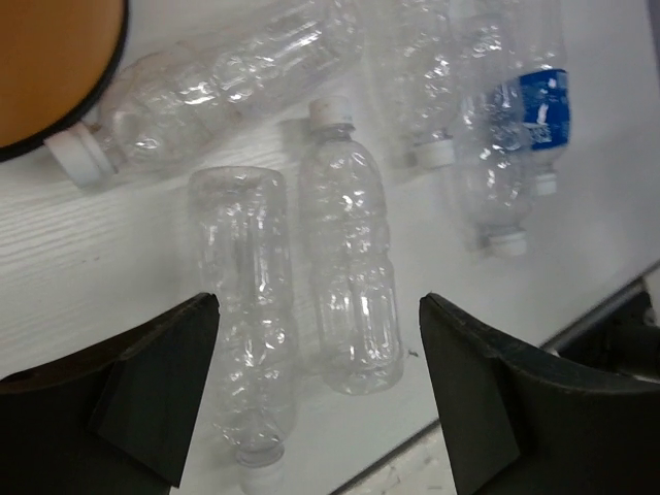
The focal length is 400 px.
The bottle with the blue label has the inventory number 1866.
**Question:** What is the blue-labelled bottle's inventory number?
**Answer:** 1866

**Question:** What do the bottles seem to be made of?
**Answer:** Clear plastic

**Question:** Depth reading at the spot at (x=35, y=359)?
**Answer:** Depth: 23.9 cm.

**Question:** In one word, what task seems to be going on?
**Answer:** Grasping

**Question:** What's the z-distance of the spot at (x=629, y=66) from the camera?
**Answer:** Somewhere near 52.6 cm.

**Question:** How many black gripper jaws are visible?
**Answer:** Two

**Question:** Can you tell how far the slanted bottle at (x=217, y=83) is from the camera?
**Answer:** It's roughly 26.1 cm from the lens.

